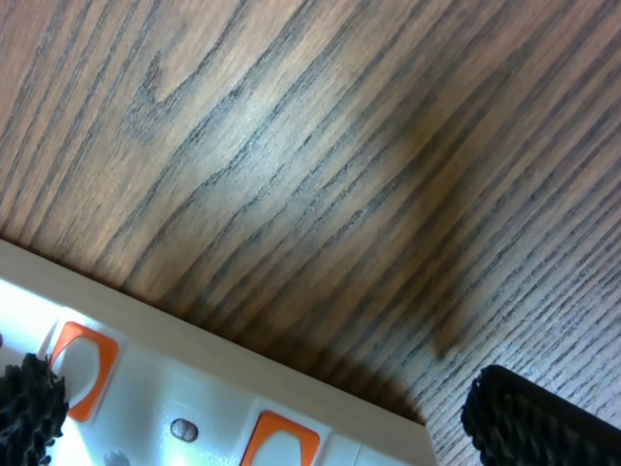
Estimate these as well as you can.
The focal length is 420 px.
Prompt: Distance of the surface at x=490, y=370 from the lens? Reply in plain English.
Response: The depth is 9.4cm.

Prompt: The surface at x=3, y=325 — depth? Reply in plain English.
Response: About 9.9cm from the camera.

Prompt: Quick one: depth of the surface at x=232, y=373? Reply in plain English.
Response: The surface at x=232, y=373 sits about 10.3cm away.

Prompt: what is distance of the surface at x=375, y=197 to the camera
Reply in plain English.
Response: That's 10.6cm.

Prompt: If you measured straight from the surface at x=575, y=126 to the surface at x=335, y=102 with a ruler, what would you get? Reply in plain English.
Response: I get 5.3cm.

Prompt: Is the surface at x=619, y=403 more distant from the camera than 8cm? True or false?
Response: true

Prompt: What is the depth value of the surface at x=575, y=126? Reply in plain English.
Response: Maybe 9.8cm.

